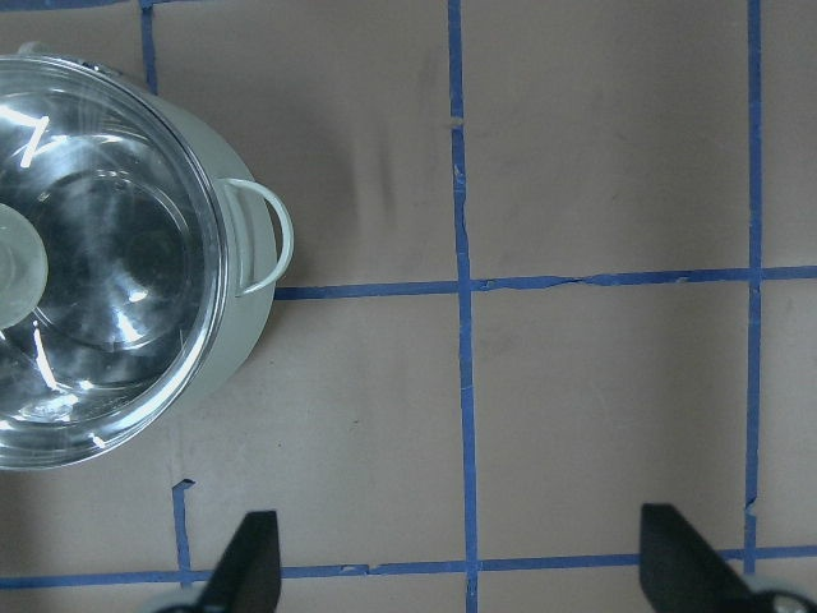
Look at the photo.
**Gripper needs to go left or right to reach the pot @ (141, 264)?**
left

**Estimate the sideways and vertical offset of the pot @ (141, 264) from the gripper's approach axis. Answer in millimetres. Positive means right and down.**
-213, -63

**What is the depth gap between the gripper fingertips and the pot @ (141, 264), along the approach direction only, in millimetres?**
285

